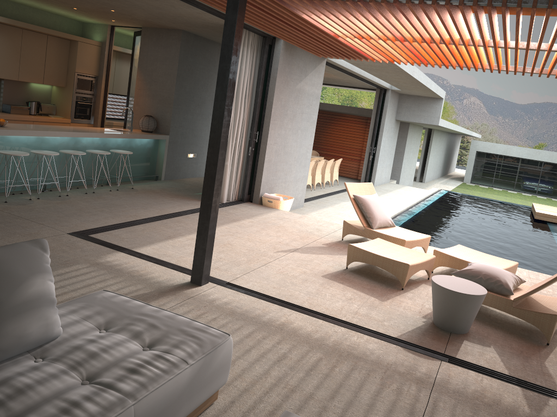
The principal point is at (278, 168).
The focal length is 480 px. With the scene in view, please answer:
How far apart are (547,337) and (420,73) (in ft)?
28.7

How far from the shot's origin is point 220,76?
164 inches

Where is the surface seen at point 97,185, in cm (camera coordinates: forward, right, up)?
(810, -305, -29)

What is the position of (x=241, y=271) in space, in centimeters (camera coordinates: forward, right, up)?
(497, -39, -107)

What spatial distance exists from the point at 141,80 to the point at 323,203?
498 centimetres

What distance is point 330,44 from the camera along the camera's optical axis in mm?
7265

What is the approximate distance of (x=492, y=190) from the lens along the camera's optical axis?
2809 centimetres

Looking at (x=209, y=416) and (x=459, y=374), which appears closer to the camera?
(x=209, y=416)

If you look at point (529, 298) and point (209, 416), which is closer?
point (209, 416)

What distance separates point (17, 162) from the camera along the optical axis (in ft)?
22.3

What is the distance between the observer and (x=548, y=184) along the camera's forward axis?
29.0 m

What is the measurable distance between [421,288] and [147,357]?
147 inches

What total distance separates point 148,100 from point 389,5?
630 cm

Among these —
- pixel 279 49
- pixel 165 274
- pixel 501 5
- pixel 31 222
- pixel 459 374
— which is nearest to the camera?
pixel 459 374

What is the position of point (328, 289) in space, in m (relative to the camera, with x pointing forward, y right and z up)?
(4.80, 0.50, -1.22)

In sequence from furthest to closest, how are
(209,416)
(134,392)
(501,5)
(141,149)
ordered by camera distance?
(141,149), (501,5), (209,416), (134,392)

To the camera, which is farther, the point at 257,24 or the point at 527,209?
the point at 527,209

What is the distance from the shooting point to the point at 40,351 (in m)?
2.26

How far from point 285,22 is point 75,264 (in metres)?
3.74

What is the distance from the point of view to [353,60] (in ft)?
32.8

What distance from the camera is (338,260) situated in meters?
5.86

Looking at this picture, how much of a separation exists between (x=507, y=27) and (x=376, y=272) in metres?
2.97

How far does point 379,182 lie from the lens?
54.7ft
